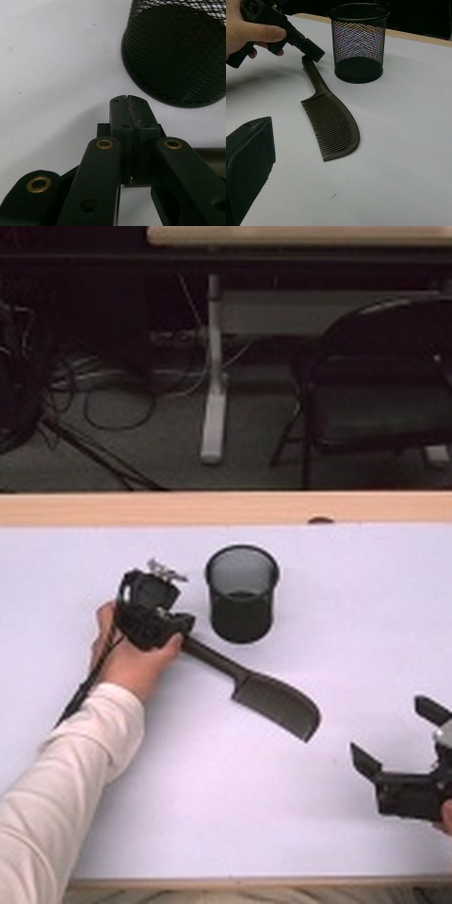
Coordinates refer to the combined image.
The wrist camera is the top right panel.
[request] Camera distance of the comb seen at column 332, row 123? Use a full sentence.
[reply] The comb seen at column 332, row 123 has a depth from the camera of 25.0 centimeters.
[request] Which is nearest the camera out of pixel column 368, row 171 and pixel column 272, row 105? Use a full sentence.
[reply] When pixel column 368, row 171 and pixel column 272, row 105 are compared by distance to the camera, the closer is pixel column 368, row 171.
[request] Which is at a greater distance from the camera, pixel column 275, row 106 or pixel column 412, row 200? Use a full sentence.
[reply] Of pixel column 275, row 106 and pixel column 412, row 200, the one sitting further away is pixel column 275, row 106.
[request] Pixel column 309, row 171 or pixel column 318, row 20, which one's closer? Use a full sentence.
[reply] Between pixel column 318, row 20 and pixel column 309, row 171, the one closer to the camera is pixel column 309, row 171.
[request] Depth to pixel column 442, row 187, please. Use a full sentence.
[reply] The estimated depth of pixel column 442, row 187 from the camera is 18.5 centimeters.
